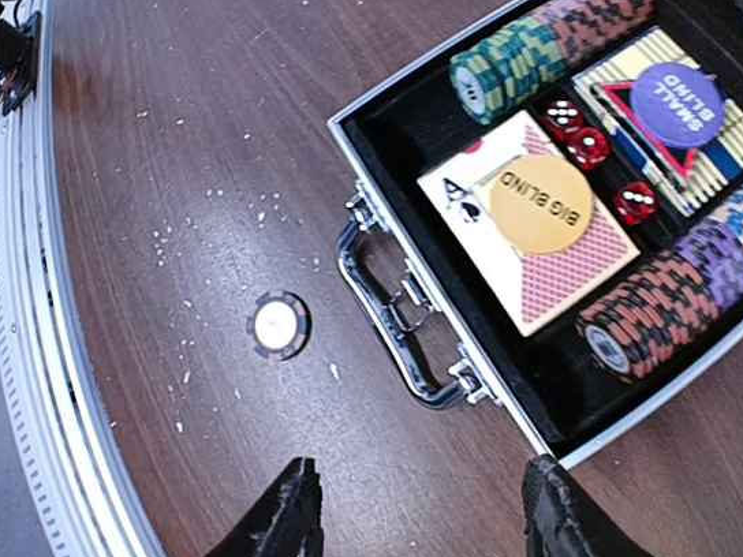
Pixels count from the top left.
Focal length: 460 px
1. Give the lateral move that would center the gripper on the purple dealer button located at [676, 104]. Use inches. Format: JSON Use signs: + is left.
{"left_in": -4.7}
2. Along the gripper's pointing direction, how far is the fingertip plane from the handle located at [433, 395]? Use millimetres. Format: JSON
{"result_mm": 95}
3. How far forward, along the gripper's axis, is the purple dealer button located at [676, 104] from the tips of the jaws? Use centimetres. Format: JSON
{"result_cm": 13.4}
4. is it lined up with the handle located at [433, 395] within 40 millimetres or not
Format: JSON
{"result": false}
